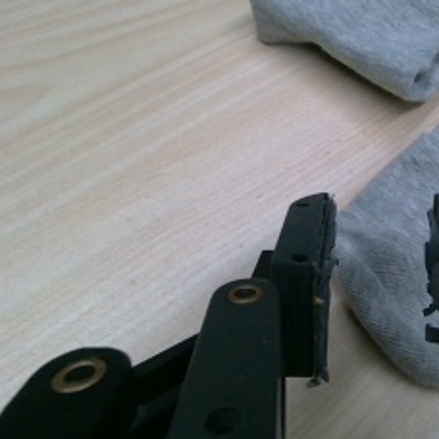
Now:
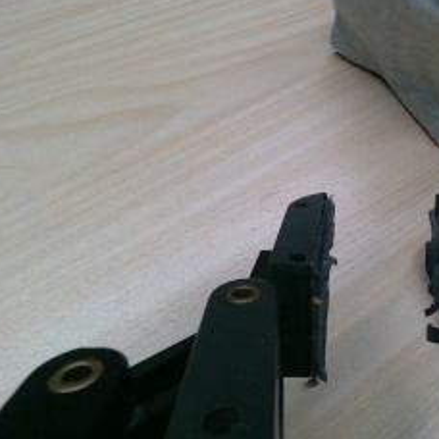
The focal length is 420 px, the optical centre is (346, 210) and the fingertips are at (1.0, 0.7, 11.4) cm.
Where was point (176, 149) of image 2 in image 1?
[42, 134]
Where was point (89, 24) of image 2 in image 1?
out of view
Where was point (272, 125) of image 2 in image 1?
[160, 100]
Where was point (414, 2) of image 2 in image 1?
out of view
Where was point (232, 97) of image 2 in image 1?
[114, 72]
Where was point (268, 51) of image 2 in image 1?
[160, 19]
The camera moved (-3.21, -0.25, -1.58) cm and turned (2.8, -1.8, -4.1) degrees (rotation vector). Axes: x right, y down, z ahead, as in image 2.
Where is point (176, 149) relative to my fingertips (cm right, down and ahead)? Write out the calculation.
Match in image 1: (42, 134)
Lens distortion: small
With the camera's turn undone = (42, 134) rotated by (-2.8, 1.8, 4.1) degrees = (69, 136)
Parallax in x = 69 - 176 = -107 px
Pixels from centre = 69 - 346 = -277 px
Depth = (focal length * move right - pixels from centre * move ahead) / parallax = (420 * (-3.21) - (-277) * (-1.58)) / (-107) = (-1348.2 - 437.66) / (-107) = -1785.86 / (-107) = 16.7 cm
Right of the camera = (x - centre x) * depth / focal length = (176 - 346) * 16.7 / 420 = -6.8 cm
Down from the camera = (y - centre y) * depth / focal length = (149 - 210) * 16.7 / 420 = -2.4 cm
Offset = (right, down, depth) - fingertips = (-6.8, -2.4, 16.7) - (1.0, 0.7, 11.4) = (-7.8, -3.1, 5.3) cm
Between the fingers? no
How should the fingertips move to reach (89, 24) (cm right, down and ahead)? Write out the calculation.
Match in image 1: out of view, so can't triangulate
Depth by eye: about 19.7 cm
Right of the camera: about -12.2 cm
Down from the camera: about -8.9 cm
Offset = (right, down, depth) - fingertips = (-12.2, -8.9, 19.7) - (1.0, 0.7, 11.4) = (-13.2, -9.6, 8.3) cm
Between the fingers? no
